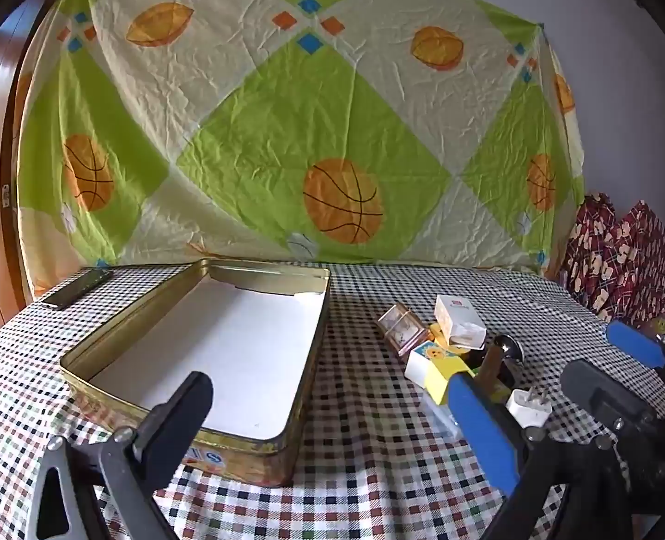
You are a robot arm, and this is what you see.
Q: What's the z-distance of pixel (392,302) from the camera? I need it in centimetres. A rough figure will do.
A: 42 centimetres
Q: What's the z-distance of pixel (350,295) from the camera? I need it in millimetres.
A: 437 millimetres
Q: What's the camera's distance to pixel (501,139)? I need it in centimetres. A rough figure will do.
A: 53 centimetres
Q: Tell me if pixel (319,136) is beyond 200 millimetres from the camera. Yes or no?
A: yes
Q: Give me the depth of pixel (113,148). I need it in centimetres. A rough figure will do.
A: 38 centimetres
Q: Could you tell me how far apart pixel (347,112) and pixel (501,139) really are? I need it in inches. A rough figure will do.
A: 15 inches
